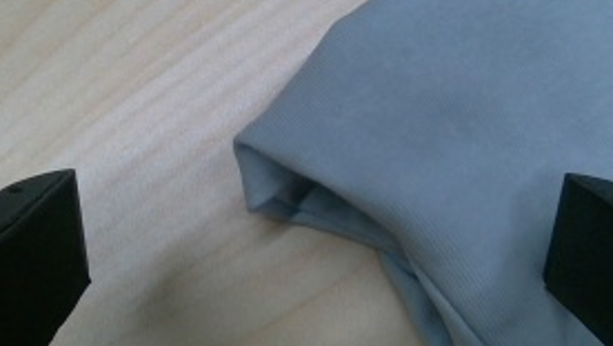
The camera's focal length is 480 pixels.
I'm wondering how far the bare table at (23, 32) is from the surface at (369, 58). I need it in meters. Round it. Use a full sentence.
The vector from the surface at (369, 58) to the bare table at (23, 32) has a length of 0.10 m.

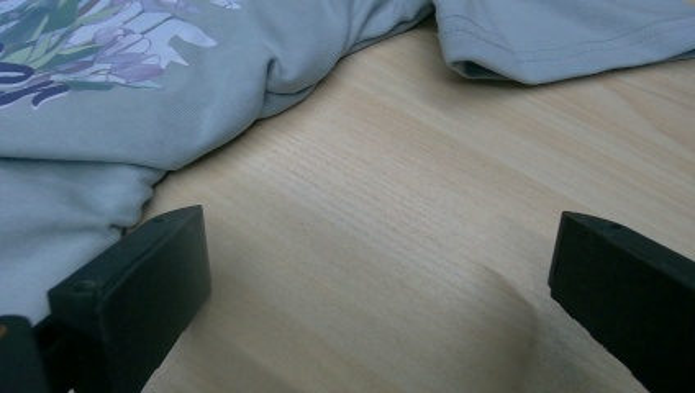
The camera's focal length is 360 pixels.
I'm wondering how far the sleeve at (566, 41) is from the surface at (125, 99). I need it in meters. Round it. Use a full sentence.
The vector from the surface at (125, 99) to the sleeve at (566, 41) has a length of 0.18 m.

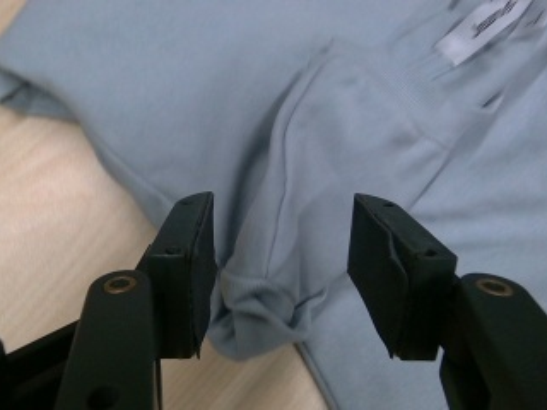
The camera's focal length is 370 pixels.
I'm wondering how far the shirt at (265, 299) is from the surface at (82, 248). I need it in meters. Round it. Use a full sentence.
The vector from the surface at (82, 248) to the shirt at (265, 299) has a length of 0.07 m.

